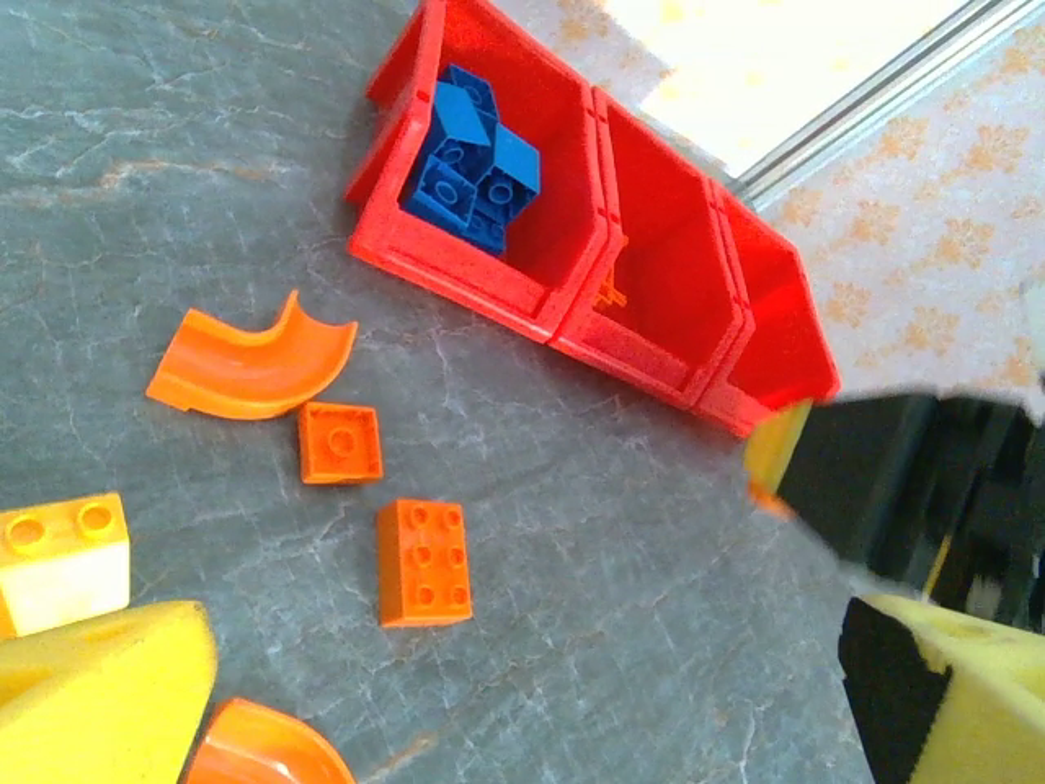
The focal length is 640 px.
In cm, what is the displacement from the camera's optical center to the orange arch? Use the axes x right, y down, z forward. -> -10.4, -1.3, 25.5
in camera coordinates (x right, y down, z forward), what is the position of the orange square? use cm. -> -7.3, 2.0, 26.9
